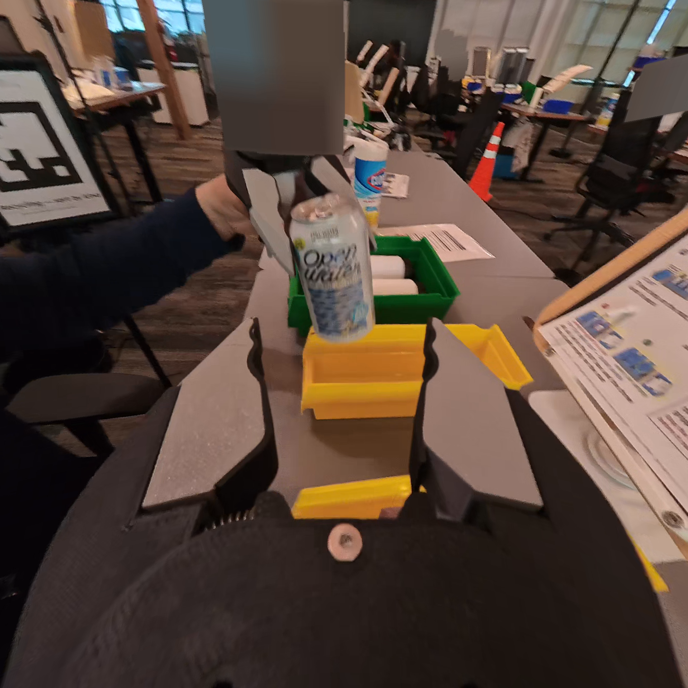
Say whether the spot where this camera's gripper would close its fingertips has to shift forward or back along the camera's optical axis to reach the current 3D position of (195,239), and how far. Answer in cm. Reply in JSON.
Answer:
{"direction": "forward", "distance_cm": 18.7}

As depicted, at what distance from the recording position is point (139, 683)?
0.119ft

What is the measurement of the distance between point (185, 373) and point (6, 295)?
112.8cm

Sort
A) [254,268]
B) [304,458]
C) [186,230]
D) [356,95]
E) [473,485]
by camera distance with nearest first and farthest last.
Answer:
1. [473,485]
2. [186,230]
3. [304,458]
4. [356,95]
5. [254,268]

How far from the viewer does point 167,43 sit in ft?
12.241

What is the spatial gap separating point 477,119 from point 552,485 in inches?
101.75

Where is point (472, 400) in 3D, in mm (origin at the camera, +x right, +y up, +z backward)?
(37, -17, -84)

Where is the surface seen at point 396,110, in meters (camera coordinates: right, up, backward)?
(0.797, 3.524, -4.351)

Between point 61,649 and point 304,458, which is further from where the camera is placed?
point 304,458

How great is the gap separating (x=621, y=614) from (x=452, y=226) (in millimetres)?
1018

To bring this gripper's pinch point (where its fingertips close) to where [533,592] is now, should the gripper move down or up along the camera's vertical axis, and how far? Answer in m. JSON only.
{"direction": "down", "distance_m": 0.052}

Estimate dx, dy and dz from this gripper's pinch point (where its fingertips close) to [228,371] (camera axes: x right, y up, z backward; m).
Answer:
(-0.037, -0.023, 0.058)

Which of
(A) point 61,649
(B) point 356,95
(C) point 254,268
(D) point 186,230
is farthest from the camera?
(C) point 254,268

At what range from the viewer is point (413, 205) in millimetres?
1038

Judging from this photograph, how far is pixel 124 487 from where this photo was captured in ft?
0.202

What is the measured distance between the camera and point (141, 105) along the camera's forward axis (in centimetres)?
203.2

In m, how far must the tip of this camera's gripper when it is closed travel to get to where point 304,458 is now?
0.288

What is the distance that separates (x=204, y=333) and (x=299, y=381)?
131.8cm

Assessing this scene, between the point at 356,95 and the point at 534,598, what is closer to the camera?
the point at 534,598

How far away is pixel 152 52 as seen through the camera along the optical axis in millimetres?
3701

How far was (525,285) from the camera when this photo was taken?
0.705 m

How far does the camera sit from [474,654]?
1.52 inches

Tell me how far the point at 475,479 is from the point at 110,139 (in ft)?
19.210

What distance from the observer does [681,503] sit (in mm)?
250

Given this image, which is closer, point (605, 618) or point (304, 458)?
point (605, 618)

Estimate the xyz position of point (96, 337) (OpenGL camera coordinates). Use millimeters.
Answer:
(-1154, 31, -1344)

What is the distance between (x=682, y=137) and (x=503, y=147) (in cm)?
287.6
